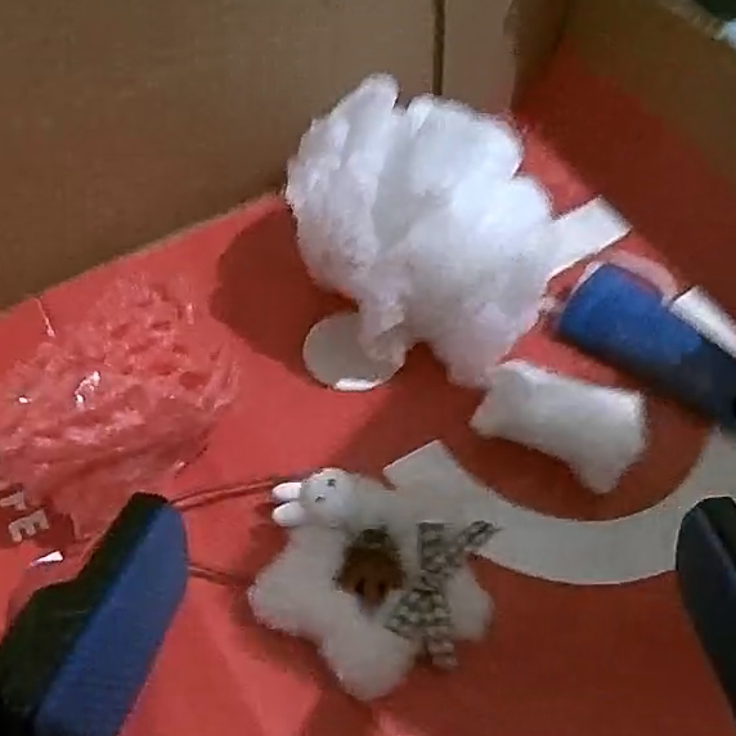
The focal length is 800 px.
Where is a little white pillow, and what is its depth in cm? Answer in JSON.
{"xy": [564, 420], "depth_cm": 22.4}
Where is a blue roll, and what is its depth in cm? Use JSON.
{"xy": [641, 336], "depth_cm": 25.3}
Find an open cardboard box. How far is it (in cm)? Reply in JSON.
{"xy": [178, 98], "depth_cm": 24.3}
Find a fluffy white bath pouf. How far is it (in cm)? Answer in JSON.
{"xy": [422, 239], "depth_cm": 21.3}
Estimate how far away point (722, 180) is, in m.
0.29
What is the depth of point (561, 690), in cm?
19.1
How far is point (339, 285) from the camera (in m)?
0.23
